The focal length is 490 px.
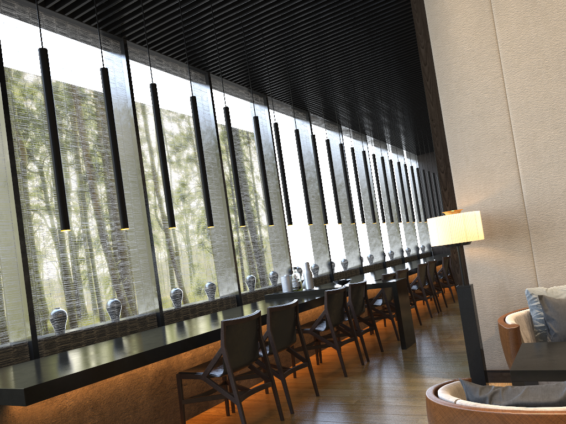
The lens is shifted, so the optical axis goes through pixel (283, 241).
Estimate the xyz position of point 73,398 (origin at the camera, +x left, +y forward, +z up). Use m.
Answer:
(1.34, 3.14, -1.01)

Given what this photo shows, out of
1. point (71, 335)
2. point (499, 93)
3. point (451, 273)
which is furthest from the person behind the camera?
point (451, 273)

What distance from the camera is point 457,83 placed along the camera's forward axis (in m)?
3.85

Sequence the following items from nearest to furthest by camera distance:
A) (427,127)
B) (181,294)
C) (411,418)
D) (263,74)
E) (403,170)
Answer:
(411,418) < (181,294) < (263,74) < (427,127) < (403,170)

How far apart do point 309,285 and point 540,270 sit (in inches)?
118

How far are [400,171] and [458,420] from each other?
882 centimetres

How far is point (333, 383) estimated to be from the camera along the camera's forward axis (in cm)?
444

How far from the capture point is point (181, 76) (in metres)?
6.85

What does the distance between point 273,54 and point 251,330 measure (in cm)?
446

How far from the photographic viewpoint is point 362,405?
3686mm

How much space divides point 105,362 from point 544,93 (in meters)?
3.53

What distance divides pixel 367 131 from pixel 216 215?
20.3 feet

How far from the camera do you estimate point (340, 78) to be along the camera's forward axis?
7862 millimetres

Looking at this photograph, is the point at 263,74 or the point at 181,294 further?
the point at 263,74

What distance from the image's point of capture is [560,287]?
331 cm

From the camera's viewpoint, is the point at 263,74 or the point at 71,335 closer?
the point at 71,335

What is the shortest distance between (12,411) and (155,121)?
8.16ft

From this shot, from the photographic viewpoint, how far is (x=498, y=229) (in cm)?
374

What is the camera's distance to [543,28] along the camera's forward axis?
3529 millimetres

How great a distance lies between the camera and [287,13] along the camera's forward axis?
560cm

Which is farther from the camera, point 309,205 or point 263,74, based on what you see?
point 263,74

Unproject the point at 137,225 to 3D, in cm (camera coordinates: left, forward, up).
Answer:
(166, 560, 18)

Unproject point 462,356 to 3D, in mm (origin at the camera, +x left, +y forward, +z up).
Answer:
(-1743, 4739, -1119)
